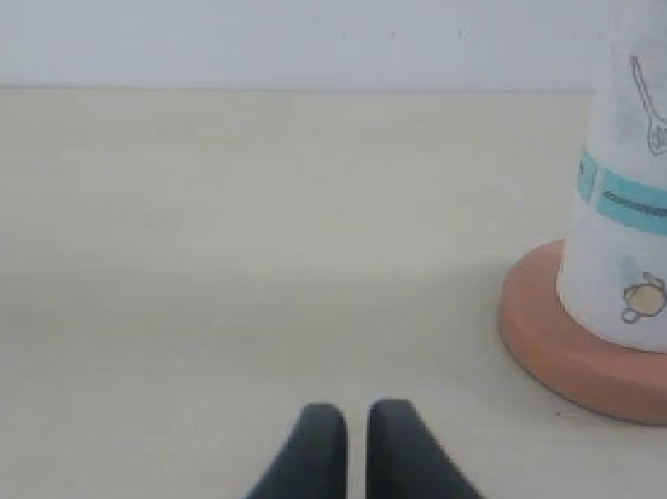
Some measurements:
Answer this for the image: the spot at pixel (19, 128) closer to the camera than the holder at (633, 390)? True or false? false
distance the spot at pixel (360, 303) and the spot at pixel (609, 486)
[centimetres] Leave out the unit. 15.9
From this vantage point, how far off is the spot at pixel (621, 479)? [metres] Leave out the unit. 0.343
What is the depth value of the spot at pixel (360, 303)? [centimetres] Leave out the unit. 44.4
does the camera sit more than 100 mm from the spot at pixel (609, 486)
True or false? true
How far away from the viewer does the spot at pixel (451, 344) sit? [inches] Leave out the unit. 16.4
